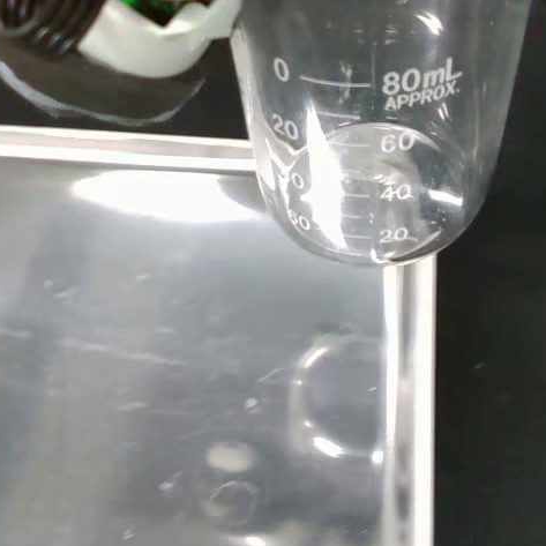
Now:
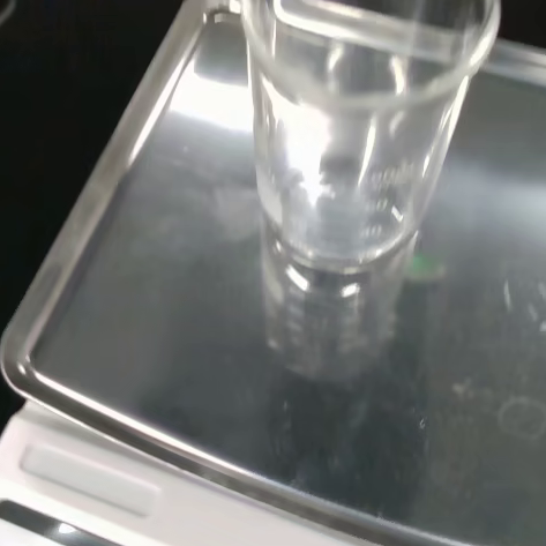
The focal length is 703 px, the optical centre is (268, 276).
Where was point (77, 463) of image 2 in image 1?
out of view
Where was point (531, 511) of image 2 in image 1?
out of view
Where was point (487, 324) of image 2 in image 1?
[193, 414]
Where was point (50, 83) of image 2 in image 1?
out of view
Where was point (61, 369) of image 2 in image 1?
out of view
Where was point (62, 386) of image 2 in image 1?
out of view
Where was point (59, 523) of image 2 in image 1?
out of view
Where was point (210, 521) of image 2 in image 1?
out of view
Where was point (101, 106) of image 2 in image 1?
out of view
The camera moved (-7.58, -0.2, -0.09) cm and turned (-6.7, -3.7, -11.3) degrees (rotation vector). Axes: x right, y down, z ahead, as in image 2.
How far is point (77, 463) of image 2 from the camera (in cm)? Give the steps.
In image 1: out of view, so can't triangulate
Depth by eye ≈ 20.1 cm
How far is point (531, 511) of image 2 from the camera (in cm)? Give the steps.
In image 1: out of view, so can't triangulate
Depth by eye ≈ 18.0 cm
